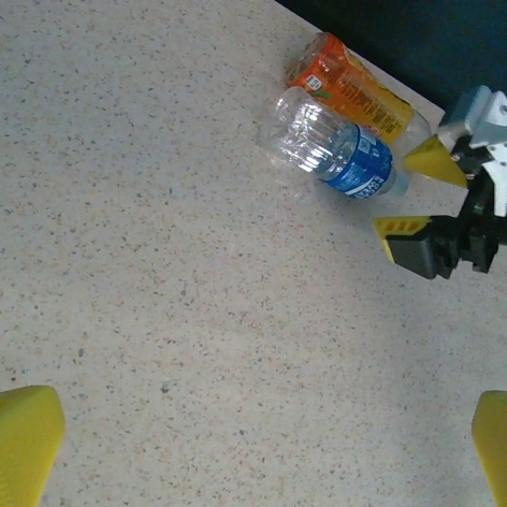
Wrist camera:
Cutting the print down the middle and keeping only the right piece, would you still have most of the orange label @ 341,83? yes
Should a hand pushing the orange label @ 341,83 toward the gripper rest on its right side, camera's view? yes
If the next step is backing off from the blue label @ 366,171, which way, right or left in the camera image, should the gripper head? left
